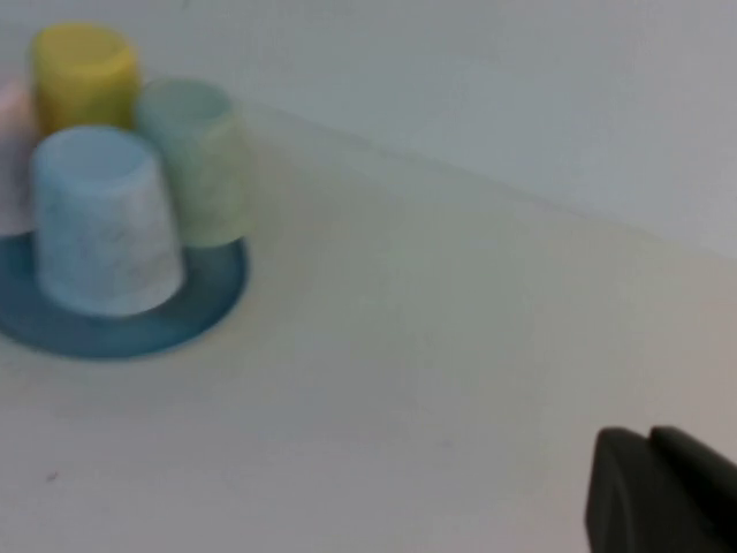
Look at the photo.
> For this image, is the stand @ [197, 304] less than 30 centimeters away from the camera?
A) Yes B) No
B
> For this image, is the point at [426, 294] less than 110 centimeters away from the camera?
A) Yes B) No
A
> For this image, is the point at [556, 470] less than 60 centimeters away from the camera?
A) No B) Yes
B
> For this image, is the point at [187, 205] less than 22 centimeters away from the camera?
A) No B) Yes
A
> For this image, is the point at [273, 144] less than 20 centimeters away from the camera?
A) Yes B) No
B
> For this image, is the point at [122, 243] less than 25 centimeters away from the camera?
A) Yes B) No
B
